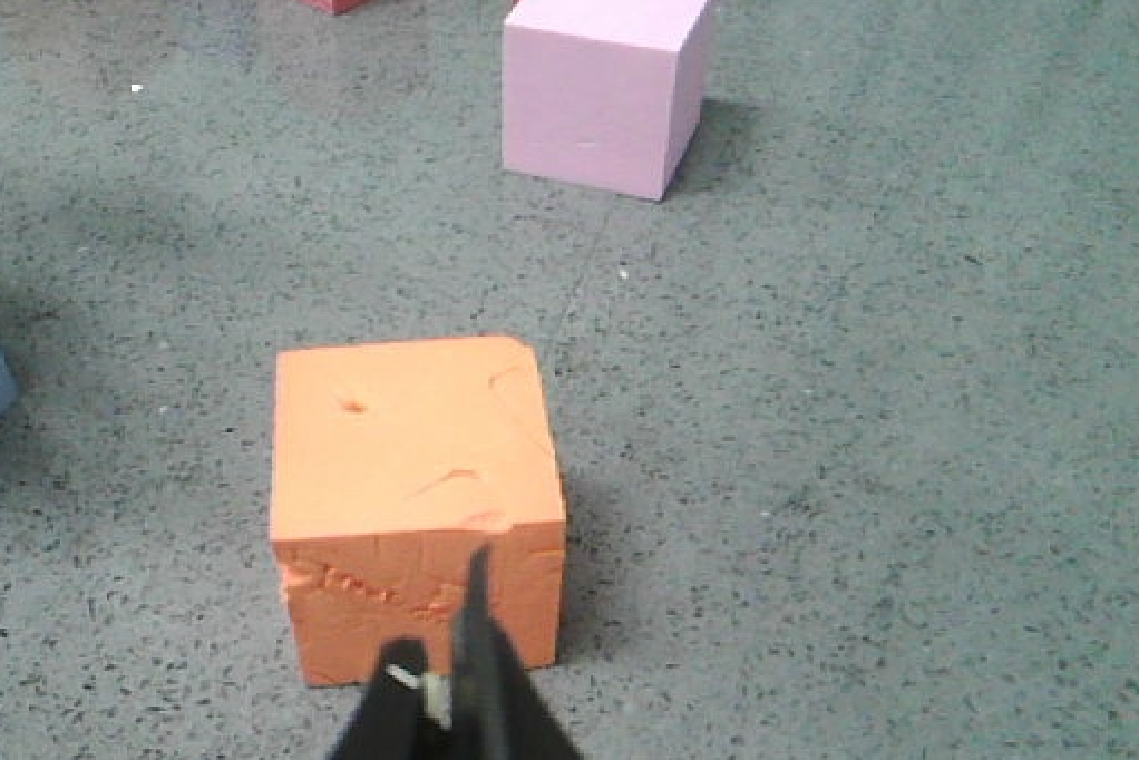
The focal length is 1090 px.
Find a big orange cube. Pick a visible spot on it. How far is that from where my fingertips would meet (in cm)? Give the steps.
Where the fingertips would meet: pixel (455, 719), depth ≈ 11.7 cm
Big orange cube: pixel (413, 455), depth ≈ 24.4 cm
Ahead = object depth - fingertip depth = 24.4 - 11.7 = 12.7 cm
Right of the fingertips ≈ -0.6 cm
Down from the fingertips ≈ -2.4 cm
Straight-line distance = √(ahead² + right² + down²) = √(12.7² + (-0.6)² + (-2.4)²) = 12.9 cm
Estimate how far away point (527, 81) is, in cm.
39.3
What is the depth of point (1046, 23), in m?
0.49
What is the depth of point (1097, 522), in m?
0.30
